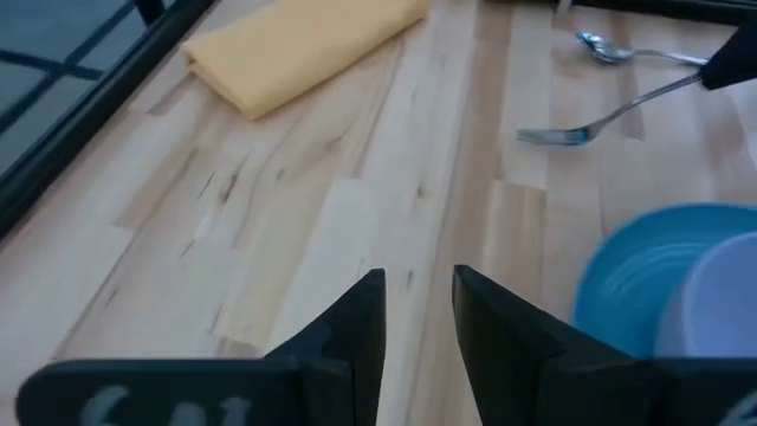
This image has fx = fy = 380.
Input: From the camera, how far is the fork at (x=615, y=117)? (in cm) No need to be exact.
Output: 37 centimeters
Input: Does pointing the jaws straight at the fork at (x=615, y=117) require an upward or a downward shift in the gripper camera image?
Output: up
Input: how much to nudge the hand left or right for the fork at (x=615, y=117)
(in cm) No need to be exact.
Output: right by 21 centimeters
